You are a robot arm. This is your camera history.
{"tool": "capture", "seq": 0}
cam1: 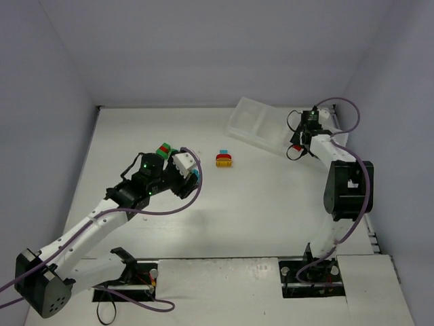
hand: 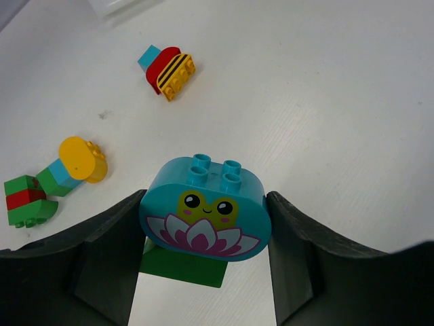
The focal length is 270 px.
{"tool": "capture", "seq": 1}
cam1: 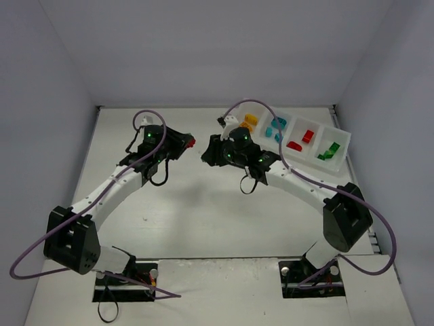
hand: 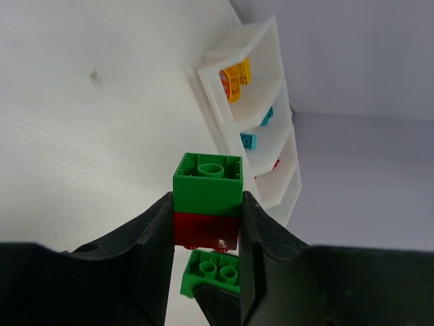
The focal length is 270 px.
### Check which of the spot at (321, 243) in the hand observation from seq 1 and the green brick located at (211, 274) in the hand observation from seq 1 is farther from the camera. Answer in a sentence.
It would be the spot at (321, 243) in the hand observation from seq 1.

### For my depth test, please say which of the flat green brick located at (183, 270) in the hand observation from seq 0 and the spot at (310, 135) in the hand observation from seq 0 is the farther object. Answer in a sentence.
It's the spot at (310, 135) in the hand observation from seq 0.

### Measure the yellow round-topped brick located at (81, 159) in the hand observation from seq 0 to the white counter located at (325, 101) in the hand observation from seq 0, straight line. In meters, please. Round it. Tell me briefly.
Roughly 0.32 m.

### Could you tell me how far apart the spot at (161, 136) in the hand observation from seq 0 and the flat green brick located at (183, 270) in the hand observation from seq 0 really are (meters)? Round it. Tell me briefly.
Just about 0.25 m.

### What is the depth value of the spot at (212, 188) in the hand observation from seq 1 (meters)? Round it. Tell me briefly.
About 0.12 m.

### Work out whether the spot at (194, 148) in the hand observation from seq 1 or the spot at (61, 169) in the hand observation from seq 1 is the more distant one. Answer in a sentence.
The spot at (194, 148) in the hand observation from seq 1 sits farther back.

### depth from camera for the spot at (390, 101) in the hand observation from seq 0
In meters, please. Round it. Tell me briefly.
Roughly 0.34 m.

